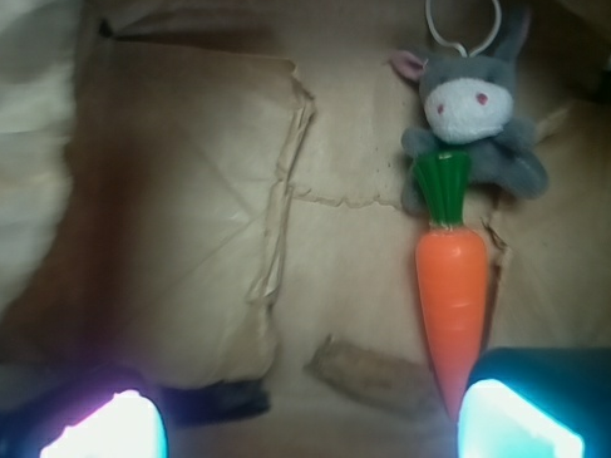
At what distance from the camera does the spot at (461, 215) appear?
That's 6.3 in.

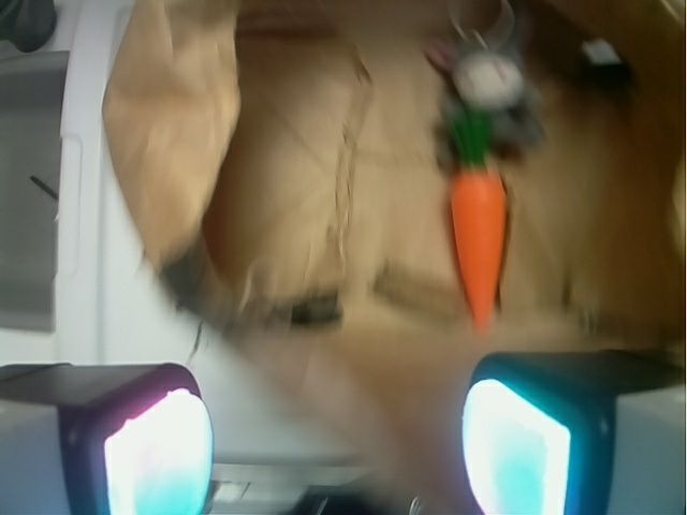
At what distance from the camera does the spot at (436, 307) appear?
That's 8.1 in.

